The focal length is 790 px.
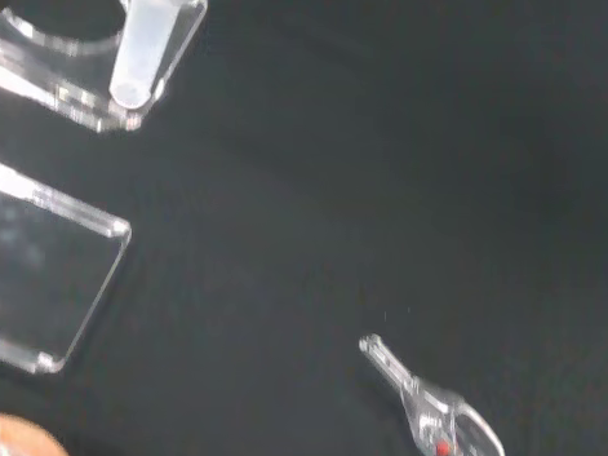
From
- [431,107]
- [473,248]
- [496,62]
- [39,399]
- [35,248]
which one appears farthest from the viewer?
[496,62]

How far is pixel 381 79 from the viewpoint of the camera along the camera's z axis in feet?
1.978

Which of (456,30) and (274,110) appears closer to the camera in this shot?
(274,110)

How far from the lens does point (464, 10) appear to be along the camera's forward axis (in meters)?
0.694

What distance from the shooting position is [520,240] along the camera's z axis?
1.837 ft

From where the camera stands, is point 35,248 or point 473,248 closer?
point 35,248

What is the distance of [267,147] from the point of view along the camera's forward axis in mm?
521

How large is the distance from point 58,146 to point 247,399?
0.185 m

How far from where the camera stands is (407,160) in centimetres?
56.3

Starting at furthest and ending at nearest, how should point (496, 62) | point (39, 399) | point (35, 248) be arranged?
point (496, 62), point (35, 248), point (39, 399)

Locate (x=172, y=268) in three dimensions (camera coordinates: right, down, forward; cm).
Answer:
(-7.4, 2.3, 44.4)

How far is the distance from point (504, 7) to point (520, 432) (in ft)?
1.346

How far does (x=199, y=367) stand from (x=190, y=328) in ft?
0.075

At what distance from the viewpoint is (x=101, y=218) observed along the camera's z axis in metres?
0.445

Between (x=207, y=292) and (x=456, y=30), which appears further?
(x=456, y=30)

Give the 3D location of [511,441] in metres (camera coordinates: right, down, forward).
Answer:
(0.122, 0.125, 0.463)

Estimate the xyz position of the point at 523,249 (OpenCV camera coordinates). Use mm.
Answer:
(154, 16, 556)

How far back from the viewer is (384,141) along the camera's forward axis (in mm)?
566

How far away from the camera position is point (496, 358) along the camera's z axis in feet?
1.618

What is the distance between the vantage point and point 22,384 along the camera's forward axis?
379mm

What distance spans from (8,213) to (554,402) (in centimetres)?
34.1

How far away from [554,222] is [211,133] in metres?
0.261

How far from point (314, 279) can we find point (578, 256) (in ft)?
0.707
